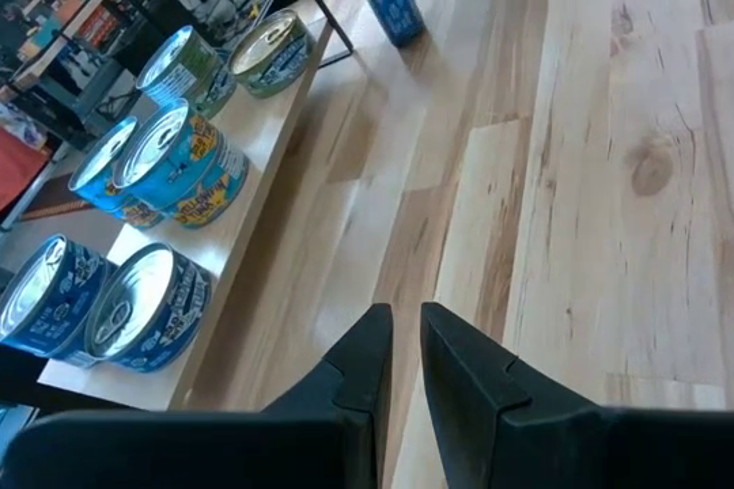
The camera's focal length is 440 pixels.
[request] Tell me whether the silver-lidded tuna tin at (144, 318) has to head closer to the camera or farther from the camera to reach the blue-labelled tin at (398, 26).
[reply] Farther
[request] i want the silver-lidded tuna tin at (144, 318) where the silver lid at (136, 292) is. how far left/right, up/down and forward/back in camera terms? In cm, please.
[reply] Left: 2.0 cm, then up: 1.3 cm, then forward: 2.8 cm
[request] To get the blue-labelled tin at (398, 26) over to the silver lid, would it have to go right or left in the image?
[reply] Left
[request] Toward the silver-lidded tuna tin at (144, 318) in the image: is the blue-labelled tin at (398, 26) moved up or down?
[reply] Down
